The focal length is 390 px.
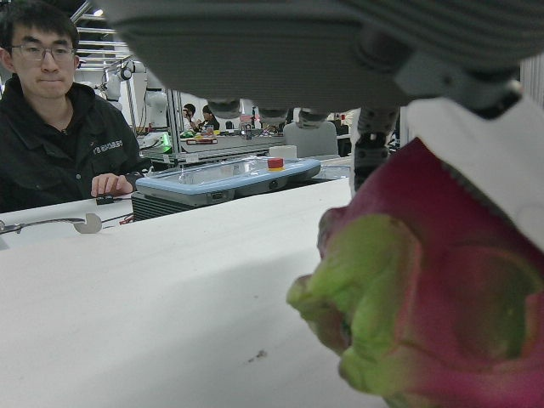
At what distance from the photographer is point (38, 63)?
1001 mm

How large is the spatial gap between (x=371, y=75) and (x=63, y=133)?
48.24 inches

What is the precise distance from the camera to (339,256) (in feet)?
0.313

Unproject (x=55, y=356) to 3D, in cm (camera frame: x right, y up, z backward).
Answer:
(-11.4, -8.1, -20.5)

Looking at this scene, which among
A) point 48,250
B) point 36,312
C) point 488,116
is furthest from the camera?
point 48,250

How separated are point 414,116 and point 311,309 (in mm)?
54

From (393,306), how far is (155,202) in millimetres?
653

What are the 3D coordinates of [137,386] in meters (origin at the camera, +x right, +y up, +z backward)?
(-0.062, -0.083, -0.178)

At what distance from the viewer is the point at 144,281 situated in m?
0.293

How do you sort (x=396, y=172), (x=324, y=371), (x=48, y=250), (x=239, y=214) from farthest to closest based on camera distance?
1. (x=239, y=214)
2. (x=48, y=250)
3. (x=324, y=371)
4. (x=396, y=172)

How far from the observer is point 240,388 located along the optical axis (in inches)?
6.77

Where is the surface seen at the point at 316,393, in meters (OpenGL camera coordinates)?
(0.018, -0.081, -0.165)

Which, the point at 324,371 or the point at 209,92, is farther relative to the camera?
the point at 324,371

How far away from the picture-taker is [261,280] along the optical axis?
0.282 meters

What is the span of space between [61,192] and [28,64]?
1.132ft

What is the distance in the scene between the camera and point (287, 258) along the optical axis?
12.66 inches

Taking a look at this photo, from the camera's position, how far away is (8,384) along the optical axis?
0.184 meters

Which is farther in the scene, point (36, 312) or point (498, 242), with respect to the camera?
point (36, 312)

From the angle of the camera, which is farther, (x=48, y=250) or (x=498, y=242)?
(x=48, y=250)

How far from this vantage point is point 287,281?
277mm

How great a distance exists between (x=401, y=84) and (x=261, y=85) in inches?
1.20

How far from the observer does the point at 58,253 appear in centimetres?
37.0

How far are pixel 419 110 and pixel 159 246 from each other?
328 millimetres
